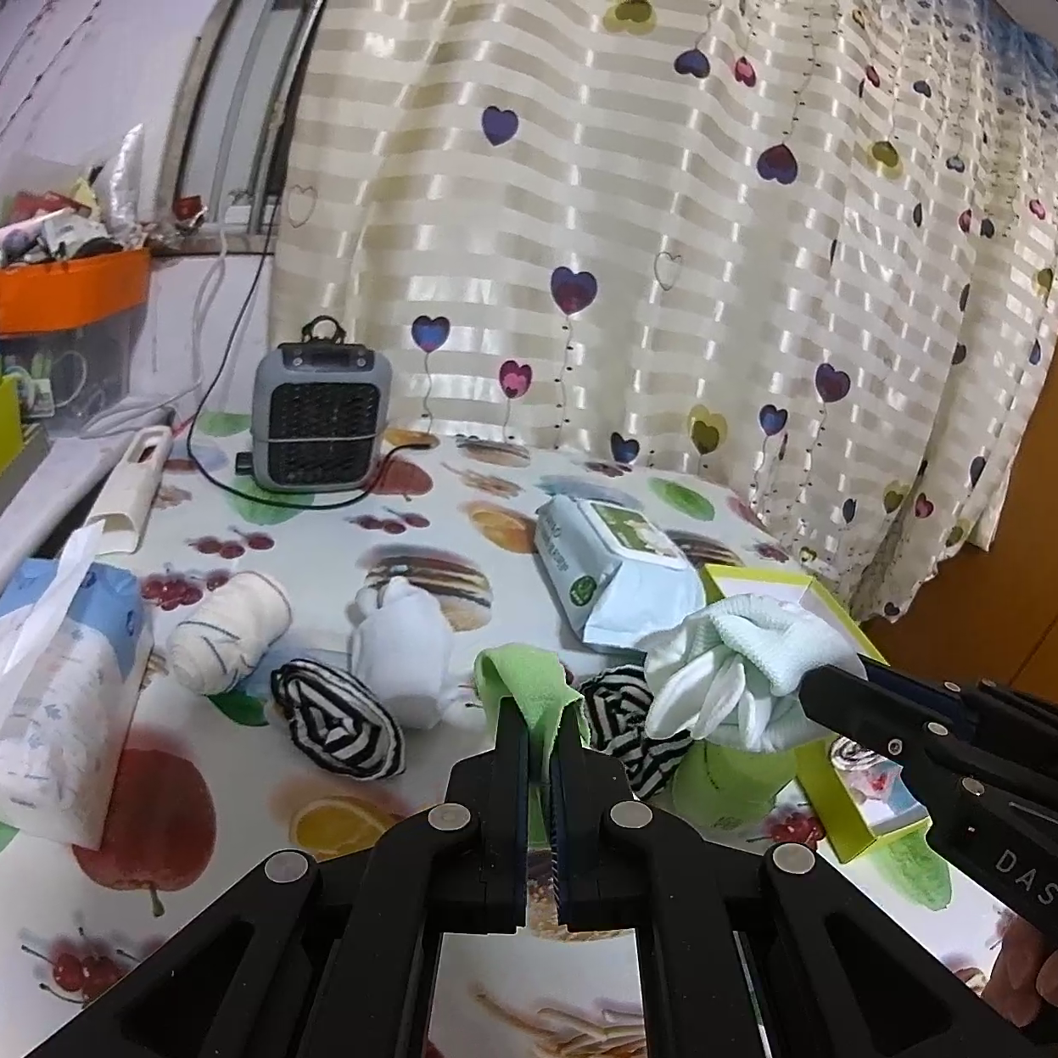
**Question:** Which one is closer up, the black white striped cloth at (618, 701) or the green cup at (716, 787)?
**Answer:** The green cup, by the look of it.

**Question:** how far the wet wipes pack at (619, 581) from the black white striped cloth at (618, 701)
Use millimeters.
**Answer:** Estimated: 84 mm.

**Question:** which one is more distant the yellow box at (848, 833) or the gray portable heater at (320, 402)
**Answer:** The more distant is the gray portable heater.

